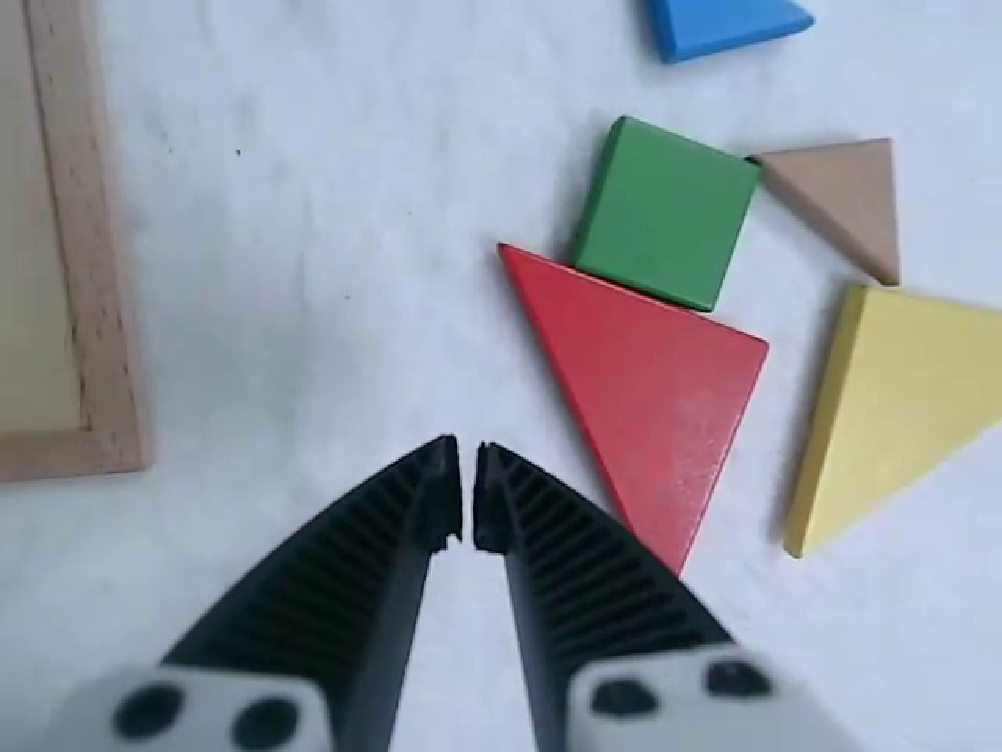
Which direction, right or left, gets the yellow triangle at (893, 394) over to the green square?
left

To get the tan triangle at (846, 188) to the horizontal middle of the wrist-camera image, which way does it need to be moved sideways?
left

At a 0.018 meters opening, is the green square narrow enough for the gripper fingers? Reply YES or NO.
NO

From what you can see on screen, is the green square up or down from the red triangle at (650, 384)?
up

To drag the red triangle at (650, 384) across to the tan triangle at (846, 188), does it go up or down in the image?
up

In the image, should the tan triangle at (846, 188) move up or down to reach the yellow triangle at (893, 394)?
down

Which side of the red triangle at (650, 384) is the tan triangle at (846, 188) on in the image, left or right?
right

